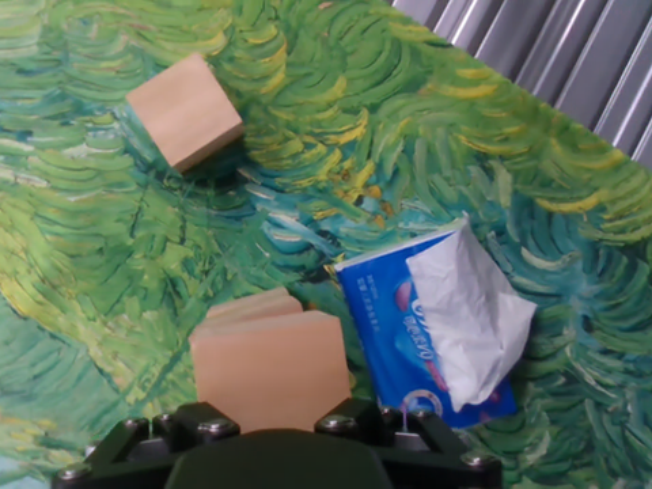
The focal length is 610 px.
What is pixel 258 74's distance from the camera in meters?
0.488

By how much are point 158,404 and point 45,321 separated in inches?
4.25

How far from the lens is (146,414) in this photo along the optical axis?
1.547ft

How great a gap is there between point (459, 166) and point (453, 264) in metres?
0.097

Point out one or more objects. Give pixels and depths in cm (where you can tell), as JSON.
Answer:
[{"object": "tower", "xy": [440, 333], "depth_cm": 45.4}, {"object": "top block", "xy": [266, 366]}]

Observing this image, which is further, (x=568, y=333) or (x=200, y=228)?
(x=568, y=333)

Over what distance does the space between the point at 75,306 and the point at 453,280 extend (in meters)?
0.287

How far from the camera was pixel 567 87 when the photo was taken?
52.4 centimetres

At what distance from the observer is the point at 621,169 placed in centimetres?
52.5

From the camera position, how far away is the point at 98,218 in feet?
1.542

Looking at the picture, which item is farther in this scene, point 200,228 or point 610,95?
point 610,95

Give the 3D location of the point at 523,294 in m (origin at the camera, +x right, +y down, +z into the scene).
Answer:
(0.161, 0.040, 0.514)

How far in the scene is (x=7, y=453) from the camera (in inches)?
18.07

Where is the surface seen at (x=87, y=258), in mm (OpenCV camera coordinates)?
(-186, 11, 468)

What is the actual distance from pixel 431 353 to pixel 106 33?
0.350 metres

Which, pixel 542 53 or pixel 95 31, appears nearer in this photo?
pixel 95 31

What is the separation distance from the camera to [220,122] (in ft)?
1.405

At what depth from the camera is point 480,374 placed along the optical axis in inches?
17.76
